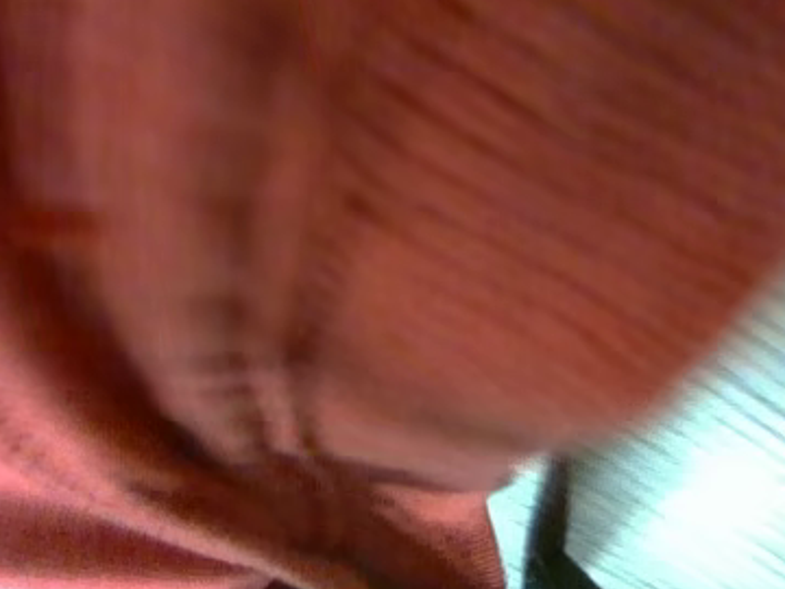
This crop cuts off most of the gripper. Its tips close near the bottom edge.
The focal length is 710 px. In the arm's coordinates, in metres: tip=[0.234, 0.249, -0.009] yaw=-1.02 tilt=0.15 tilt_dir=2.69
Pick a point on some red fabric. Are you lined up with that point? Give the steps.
Red fabric: at (256, 225)
Where the gripper would land: (433, 563)
Error right in the picture ≈ -0.021 m
Error up in the picture ≈ 0.047 m
Picture right, in the arm's axes = (cos(yaw), sin(yaw)) = (cos(-1.02), sin(-1.02)) = (0.523, -0.852)
Picture up, in the arm's axes = (-sin(yaw), cos(yaw)) = (0.852, 0.523)
Move = error right × picture right + error up × picture up = -0.021 × (0.523, -0.852) + 0.047 × (0.852, 0.523) = (0.029, 0.042) m
Target = tip + move = (0.234, 0.249) + (0.029, 0.042) = (0.263, 0.291) m
Distance to move = √(0.029² + 0.042²) = 0.051 m
Lined up (within 0.02 m)? 0.051 ≥ 0.02, so no
